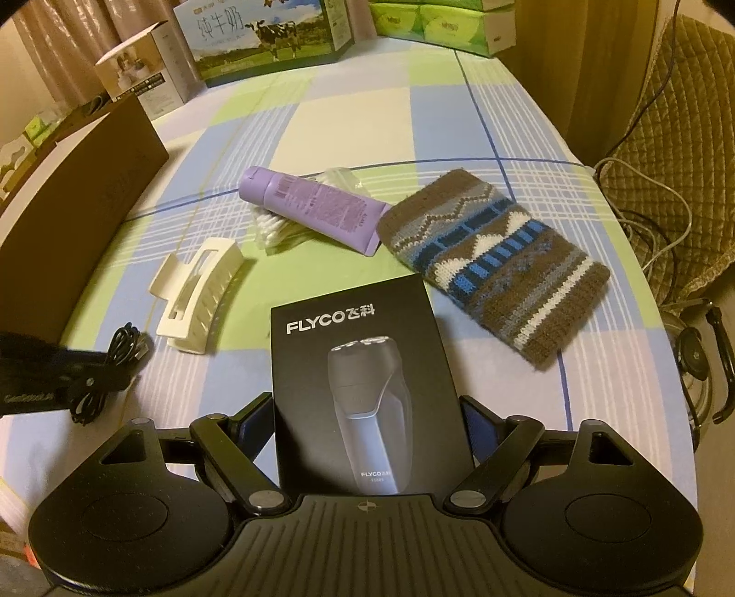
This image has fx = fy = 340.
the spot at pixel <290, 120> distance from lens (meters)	0.364
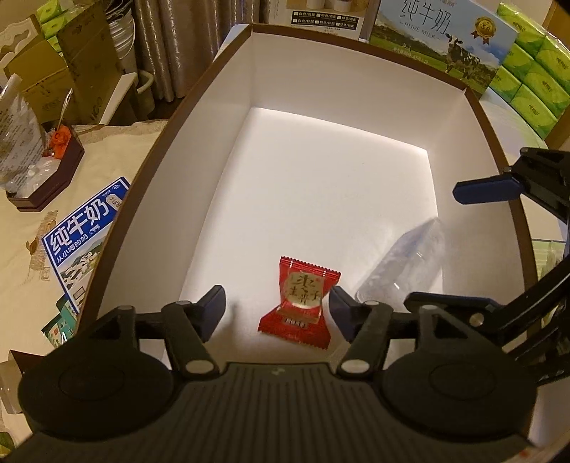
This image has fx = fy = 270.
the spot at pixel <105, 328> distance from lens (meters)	0.075
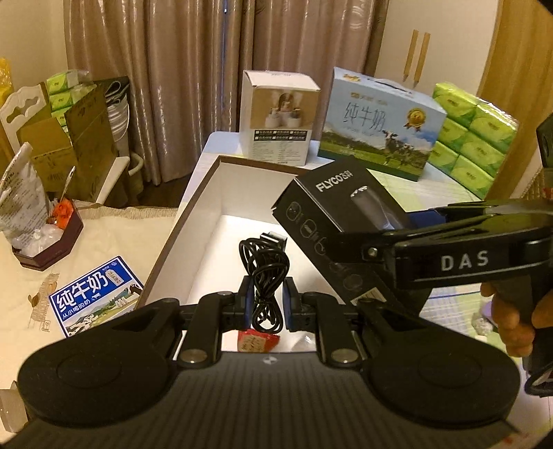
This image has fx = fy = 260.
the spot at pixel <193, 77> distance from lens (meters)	1.214
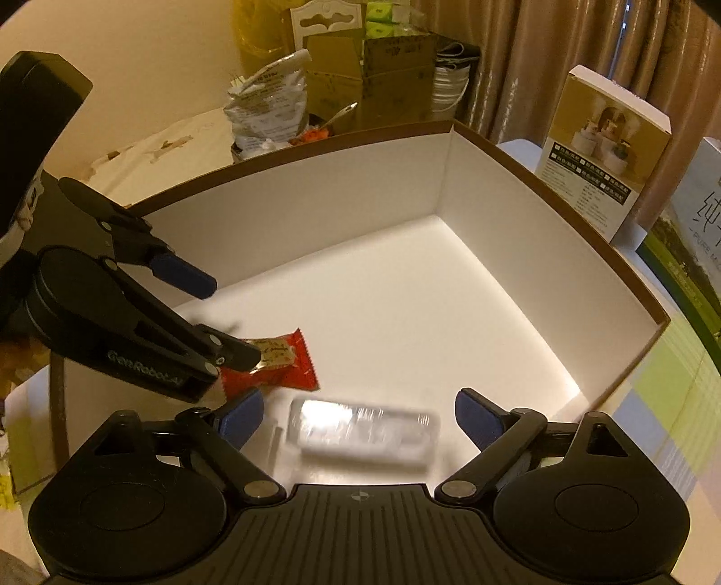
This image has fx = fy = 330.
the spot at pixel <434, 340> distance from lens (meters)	0.262
